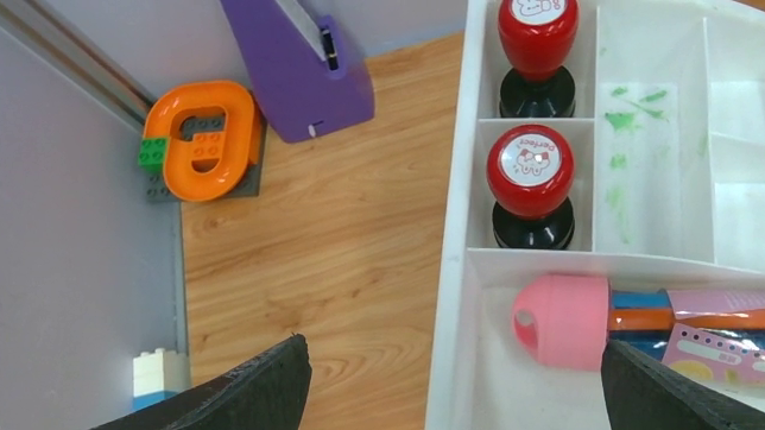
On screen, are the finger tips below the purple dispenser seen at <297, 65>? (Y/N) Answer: Y
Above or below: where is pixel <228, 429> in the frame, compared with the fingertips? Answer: below
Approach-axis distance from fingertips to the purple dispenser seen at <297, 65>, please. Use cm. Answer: 37.7 cm
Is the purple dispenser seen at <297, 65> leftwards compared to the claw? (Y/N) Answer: Y
